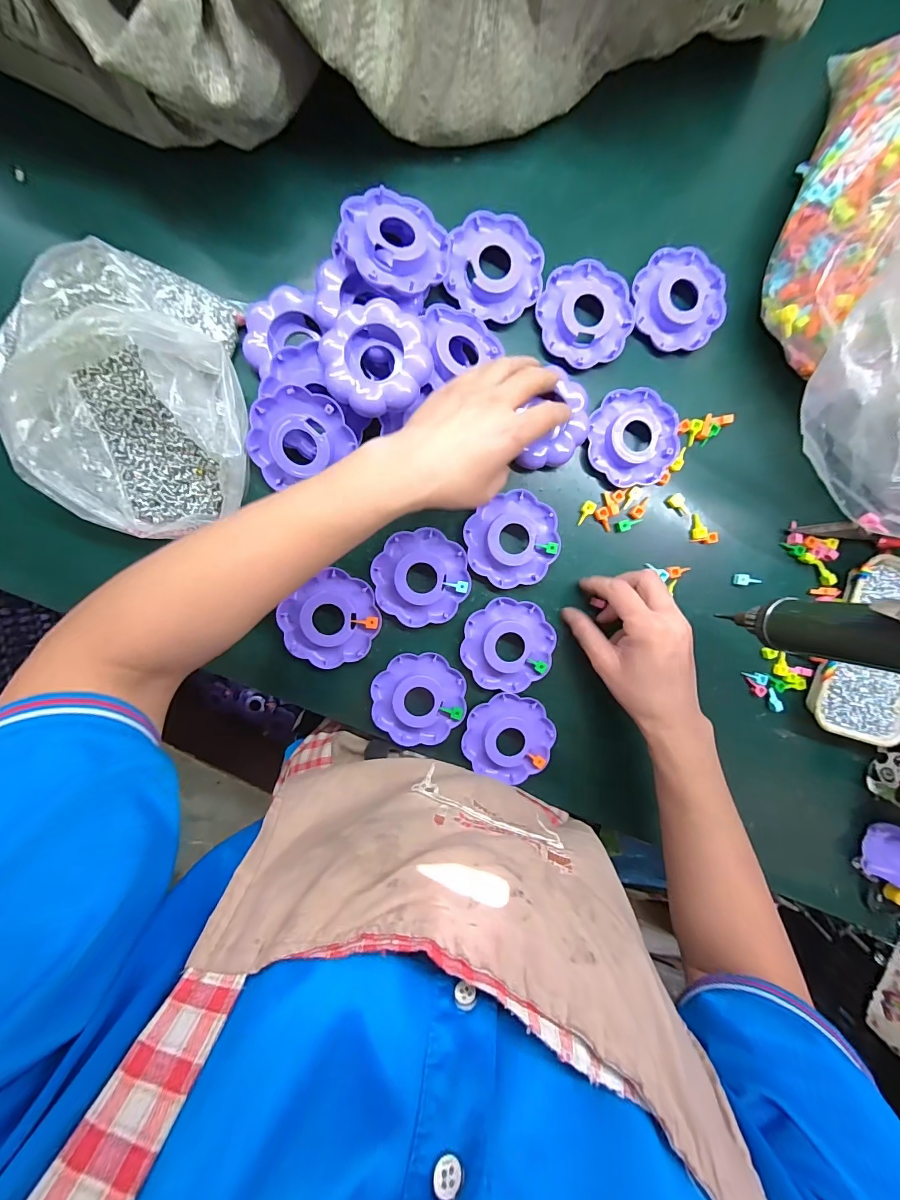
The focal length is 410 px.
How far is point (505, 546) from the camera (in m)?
0.362
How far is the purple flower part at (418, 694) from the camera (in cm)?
37.2
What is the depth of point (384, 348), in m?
0.306
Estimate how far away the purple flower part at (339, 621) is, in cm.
36.0
